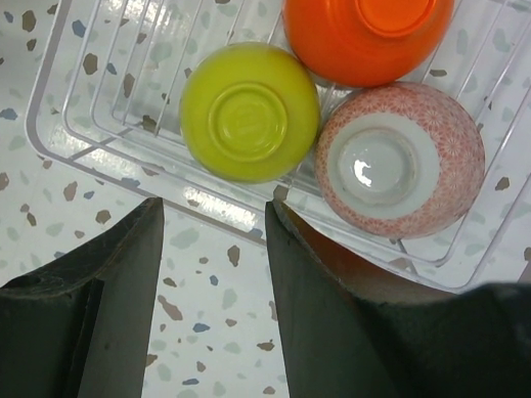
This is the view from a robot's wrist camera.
the lime green bowl at (250, 101) measured width - 9.9 centimetres
